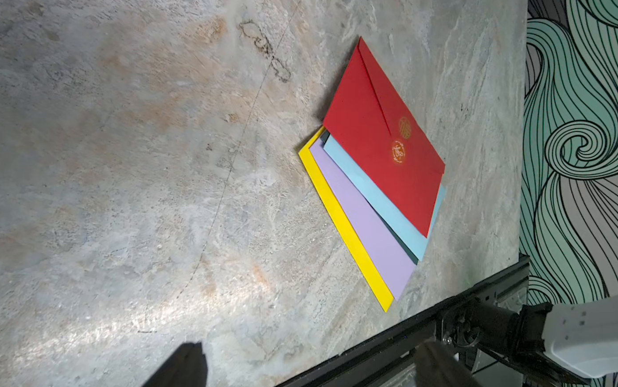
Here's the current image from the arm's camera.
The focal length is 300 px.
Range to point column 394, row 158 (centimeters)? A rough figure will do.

35

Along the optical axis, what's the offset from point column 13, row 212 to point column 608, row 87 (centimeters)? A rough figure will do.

41

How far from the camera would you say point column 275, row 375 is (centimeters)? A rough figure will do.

27

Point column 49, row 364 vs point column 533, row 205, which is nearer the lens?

point column 49, row 364

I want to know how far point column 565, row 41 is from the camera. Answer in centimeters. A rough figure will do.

61

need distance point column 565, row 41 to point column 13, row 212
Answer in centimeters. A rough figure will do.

89

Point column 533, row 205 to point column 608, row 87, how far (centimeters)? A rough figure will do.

25

